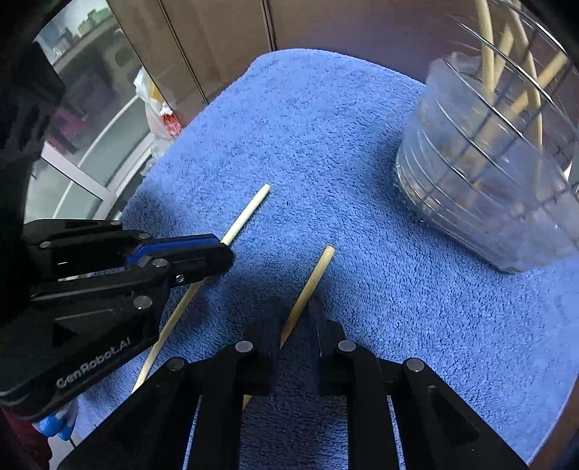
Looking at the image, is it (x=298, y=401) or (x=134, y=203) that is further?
(x=134, y=203)

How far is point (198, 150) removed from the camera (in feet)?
0.50

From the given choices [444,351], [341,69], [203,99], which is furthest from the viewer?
[203,99]

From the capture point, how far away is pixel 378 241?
0.12 metres

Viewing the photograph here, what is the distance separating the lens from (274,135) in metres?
0.15

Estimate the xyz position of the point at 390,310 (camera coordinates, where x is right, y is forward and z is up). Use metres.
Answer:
(0.053, 0.111, -0.035)

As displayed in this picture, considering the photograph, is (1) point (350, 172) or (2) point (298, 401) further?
(1) point (350, 172)

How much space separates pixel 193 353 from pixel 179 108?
72.3 cm

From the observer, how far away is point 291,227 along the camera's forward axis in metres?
0.13

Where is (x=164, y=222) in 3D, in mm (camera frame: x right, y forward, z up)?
(-92, 137, 17)

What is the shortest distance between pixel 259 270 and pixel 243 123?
117 mm

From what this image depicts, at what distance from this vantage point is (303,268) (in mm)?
122

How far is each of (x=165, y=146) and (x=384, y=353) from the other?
3.062 feet

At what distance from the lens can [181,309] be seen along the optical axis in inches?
4.78

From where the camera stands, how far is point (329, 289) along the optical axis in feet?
0.39

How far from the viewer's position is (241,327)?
0.12 metres

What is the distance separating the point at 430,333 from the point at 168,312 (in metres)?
0.16
